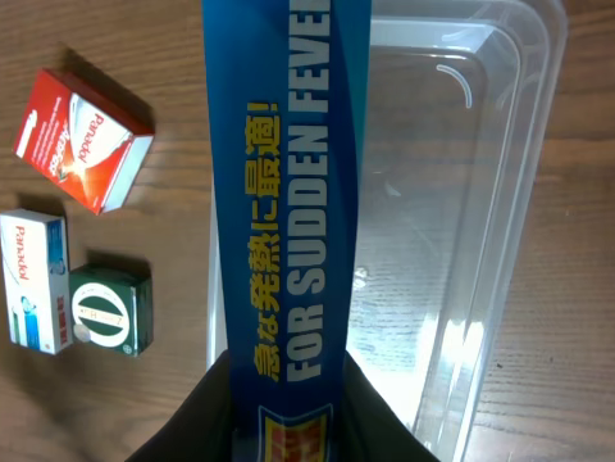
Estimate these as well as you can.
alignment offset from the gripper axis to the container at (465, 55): 104 mm to the right; 63 mm up
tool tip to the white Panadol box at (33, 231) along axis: 228 mm
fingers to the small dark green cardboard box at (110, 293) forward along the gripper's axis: 202 mm
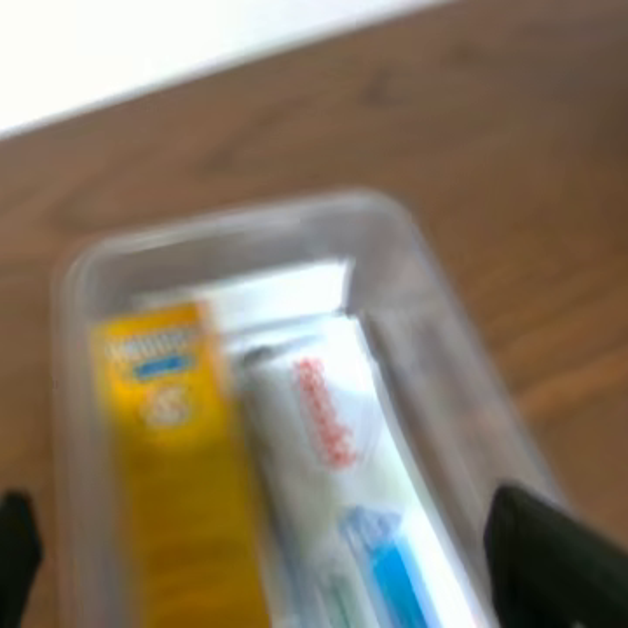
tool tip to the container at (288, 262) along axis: 150 mm
